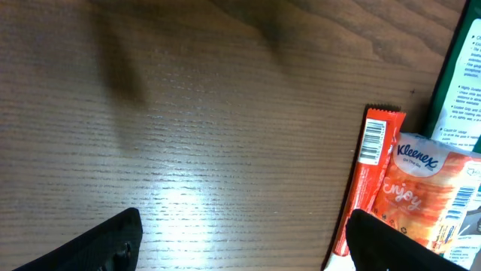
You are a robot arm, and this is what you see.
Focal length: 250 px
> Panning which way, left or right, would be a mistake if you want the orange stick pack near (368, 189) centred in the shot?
left
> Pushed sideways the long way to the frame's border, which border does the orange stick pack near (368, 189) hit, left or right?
left
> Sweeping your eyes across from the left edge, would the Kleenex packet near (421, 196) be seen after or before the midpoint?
after
